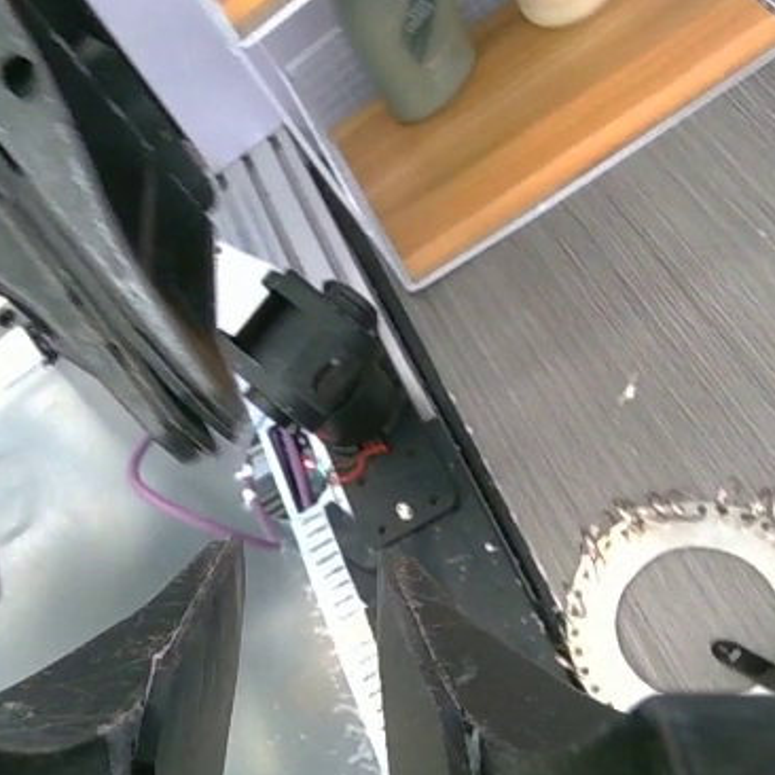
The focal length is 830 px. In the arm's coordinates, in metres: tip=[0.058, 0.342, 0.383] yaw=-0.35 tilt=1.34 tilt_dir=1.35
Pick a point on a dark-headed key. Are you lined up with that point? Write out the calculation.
Dark-headed key: pixel (757, 663)
Where the gripper would land, going straight down: (643, 759)
Error right in the image ≈ 0.064 m
Error up in the image ≈ 0.044 m
Image right, in the arm's axes = (cos(yaw), sin(yaw)) = (cos(-0.35), sin(-0.35)) = (0.939, -0.343)
Image up, in the arm's axes = (-sin(yaw), cos(yaw)) = (0.343, 0.939)
Move = error right × image right + error up × image up = 0.064 × (0.939, -0.343) + 0.044 × (0.343, 0.939) = (0.075, 0.019) m
Goal = tip + move = (0.058, 0.342) + (0.075, 0.019) = (0.133, 0.361) m
Length of the move = √(0.075² + 0.019²) = 0.077 m
Lined up (within 0.02 m)? 0.077 ≥ 0.02, so no
